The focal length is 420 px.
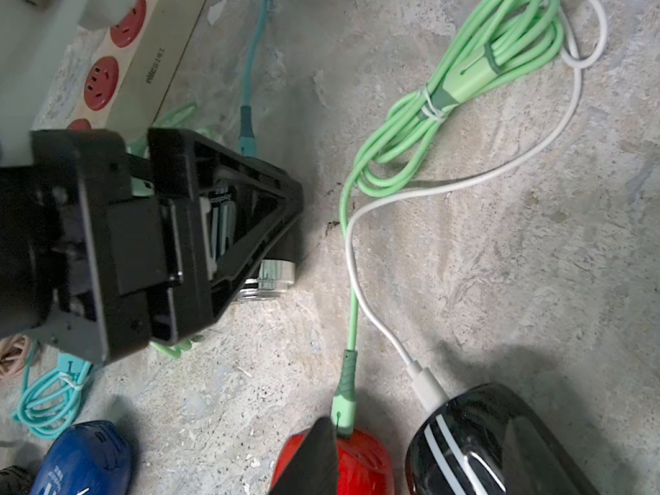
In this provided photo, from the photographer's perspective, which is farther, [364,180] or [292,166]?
[292,166]

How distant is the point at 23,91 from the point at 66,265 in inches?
2.07

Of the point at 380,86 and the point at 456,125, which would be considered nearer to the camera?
the point at 456,125

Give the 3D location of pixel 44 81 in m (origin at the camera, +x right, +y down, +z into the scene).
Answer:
(-0.089, -0.051, 0.151)

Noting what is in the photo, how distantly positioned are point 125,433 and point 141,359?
4.2 cm

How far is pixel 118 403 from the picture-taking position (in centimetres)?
31.2

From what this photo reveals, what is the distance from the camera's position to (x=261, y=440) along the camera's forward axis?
0.781 feet

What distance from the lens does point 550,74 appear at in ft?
0.544

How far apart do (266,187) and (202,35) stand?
0.170 metres

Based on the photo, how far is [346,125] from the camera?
0.228 metres

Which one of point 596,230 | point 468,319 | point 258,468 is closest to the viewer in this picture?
point 596,230

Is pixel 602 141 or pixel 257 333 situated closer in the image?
pixel 602 141

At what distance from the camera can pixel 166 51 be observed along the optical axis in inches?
12.49

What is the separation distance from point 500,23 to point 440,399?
0.479 feet

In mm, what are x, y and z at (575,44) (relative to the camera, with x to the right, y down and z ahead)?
(107, -83, 159)

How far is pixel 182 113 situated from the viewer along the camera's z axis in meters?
0.313

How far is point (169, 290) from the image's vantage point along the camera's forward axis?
0.521 feet

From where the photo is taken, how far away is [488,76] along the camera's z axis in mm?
155

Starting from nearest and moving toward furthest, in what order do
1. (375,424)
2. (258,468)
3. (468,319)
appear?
(468,319), (375,424), (258,468)

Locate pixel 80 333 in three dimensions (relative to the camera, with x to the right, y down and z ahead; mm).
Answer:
(-75, 24, 151)

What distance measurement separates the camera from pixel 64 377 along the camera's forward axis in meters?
0.320

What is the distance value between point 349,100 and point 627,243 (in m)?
0.154
